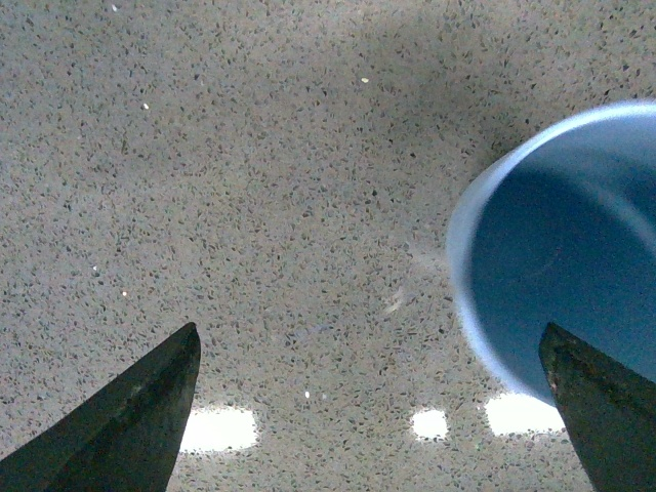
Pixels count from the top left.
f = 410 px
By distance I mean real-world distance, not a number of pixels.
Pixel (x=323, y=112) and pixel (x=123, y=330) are 156 mm apart.
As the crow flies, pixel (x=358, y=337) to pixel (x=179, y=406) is 130 mm.
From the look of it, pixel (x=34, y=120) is 215 mm from the camera.
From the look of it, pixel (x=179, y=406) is 88 mm from the camera.
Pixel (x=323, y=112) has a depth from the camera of 202 mm.
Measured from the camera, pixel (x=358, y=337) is 209 mm away.
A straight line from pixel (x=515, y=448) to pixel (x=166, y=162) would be 231 mm long.
